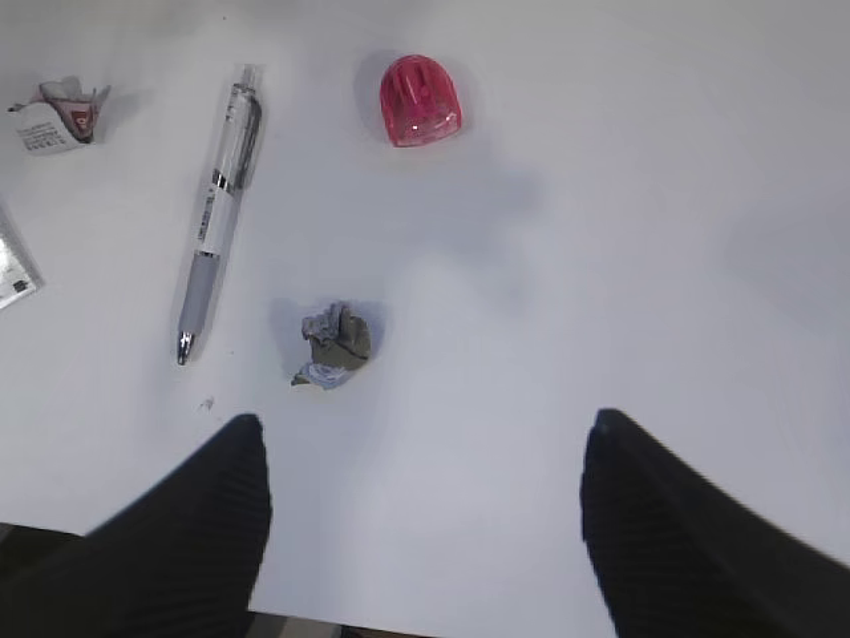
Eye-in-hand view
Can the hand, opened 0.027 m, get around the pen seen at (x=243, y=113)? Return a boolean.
true
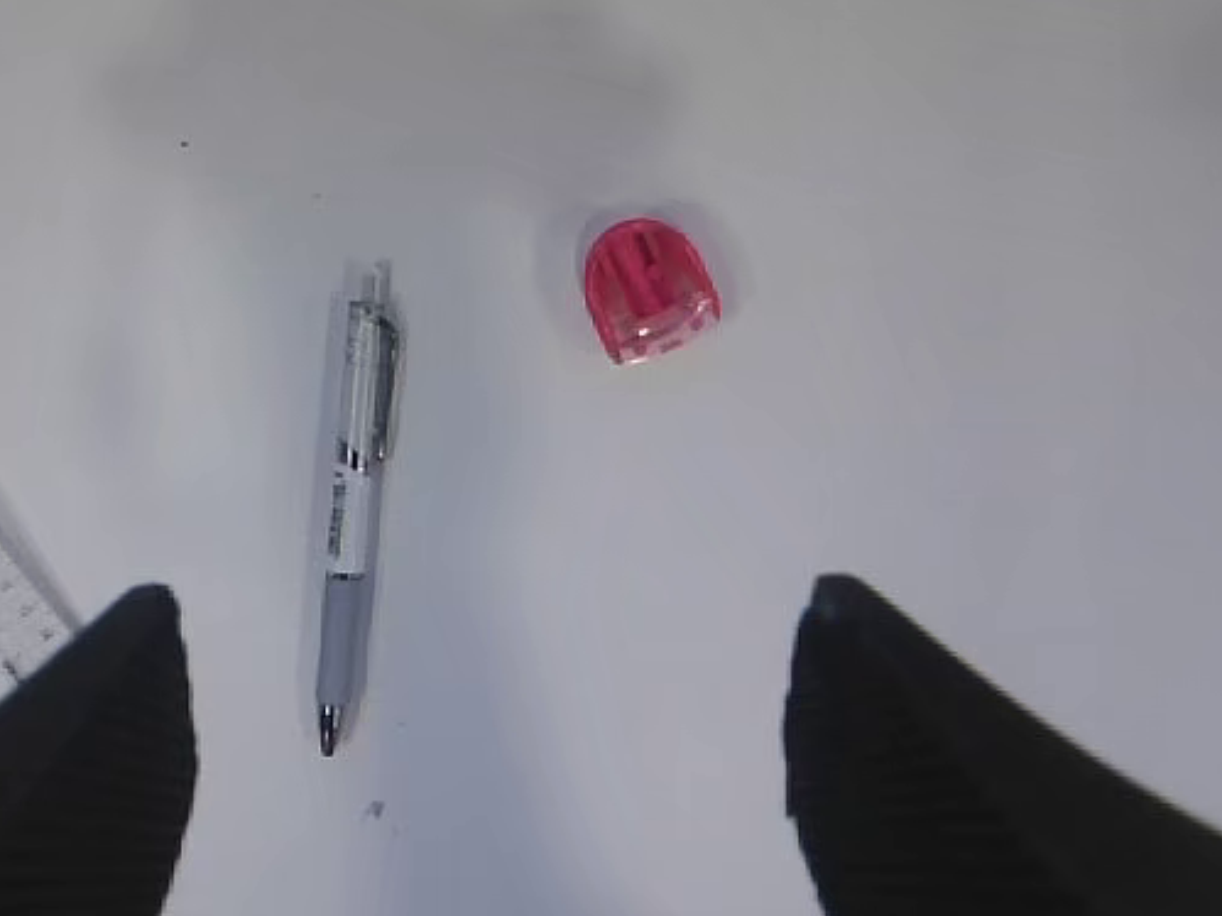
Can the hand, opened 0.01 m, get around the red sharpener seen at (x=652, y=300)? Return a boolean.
false
